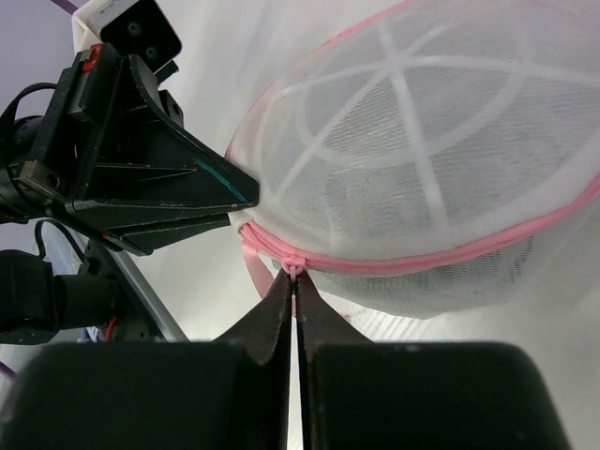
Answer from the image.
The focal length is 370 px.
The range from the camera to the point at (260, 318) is 9 cm.
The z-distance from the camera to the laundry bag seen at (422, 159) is 13 cm.
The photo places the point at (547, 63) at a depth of 12 cm.
